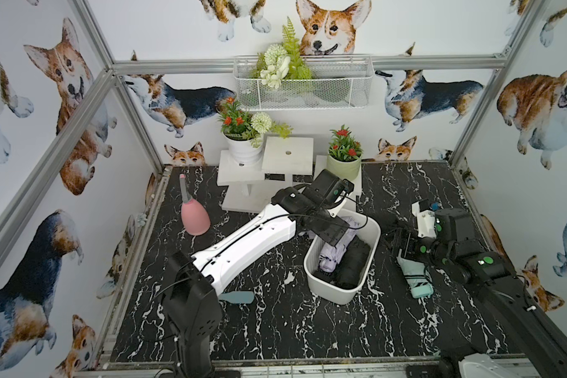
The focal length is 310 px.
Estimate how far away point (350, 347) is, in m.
0.817
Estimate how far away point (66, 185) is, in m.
0.752
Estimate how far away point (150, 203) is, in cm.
118.9
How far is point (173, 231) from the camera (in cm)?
105.3
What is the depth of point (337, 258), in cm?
86.2
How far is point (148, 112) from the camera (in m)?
1.082
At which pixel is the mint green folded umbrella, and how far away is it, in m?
(415, 273), 0.901 m
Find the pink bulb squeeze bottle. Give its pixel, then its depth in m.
(196, 220), 0.998 m
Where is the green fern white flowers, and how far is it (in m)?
(278, 62), 0.807 m
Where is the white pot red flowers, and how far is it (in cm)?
(243, 135), 90.5 cm
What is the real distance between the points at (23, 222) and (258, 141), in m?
0.554
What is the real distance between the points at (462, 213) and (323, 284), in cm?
36.3
